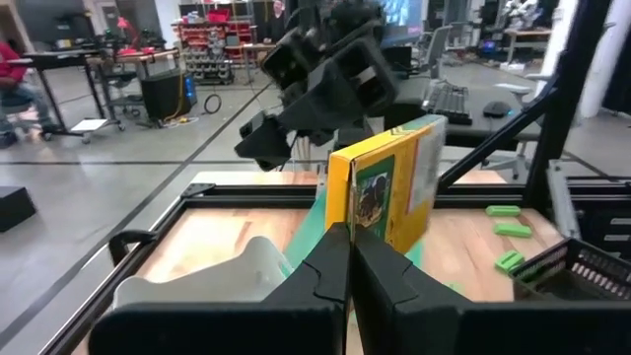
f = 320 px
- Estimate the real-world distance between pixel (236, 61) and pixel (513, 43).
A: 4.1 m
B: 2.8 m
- A: 4.1 m
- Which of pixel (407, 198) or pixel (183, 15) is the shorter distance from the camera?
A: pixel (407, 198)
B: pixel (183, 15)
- A: pixel (407, 198)
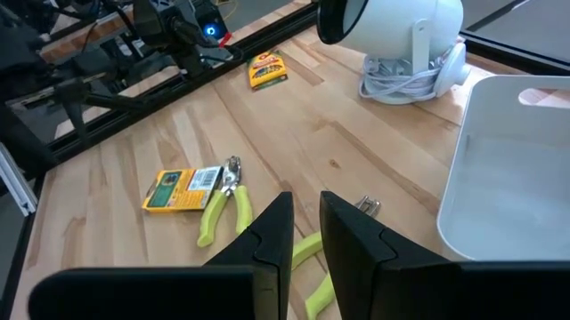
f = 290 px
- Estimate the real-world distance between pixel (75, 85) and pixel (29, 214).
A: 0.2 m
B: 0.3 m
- B: 0.3 m
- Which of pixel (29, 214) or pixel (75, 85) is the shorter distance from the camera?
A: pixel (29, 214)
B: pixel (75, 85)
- B: pixel (75, 85)
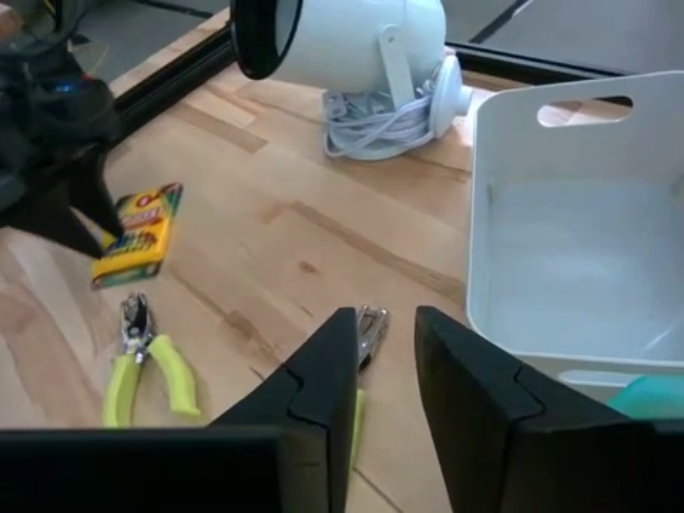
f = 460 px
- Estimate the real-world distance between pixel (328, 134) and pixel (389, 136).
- 0.1 m
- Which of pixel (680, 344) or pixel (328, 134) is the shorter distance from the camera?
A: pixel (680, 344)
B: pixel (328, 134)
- A: pixel (680, 344)
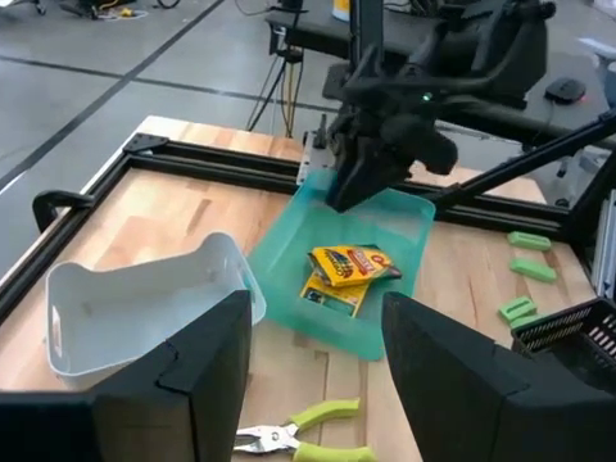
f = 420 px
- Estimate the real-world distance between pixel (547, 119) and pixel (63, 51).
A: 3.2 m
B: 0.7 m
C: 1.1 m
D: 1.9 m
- A: 3.2 m
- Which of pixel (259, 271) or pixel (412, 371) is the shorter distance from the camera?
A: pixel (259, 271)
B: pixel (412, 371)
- B: pixel (412, 371)
